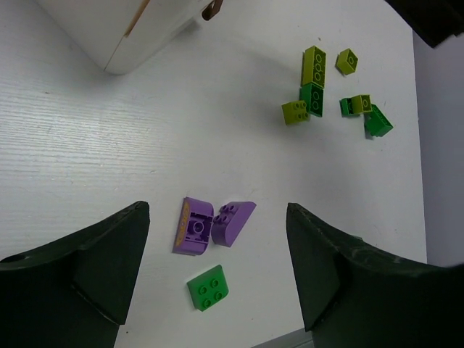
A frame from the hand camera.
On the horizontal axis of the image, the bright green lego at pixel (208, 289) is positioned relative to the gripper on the left.
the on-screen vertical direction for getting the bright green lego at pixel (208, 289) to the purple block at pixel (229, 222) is up
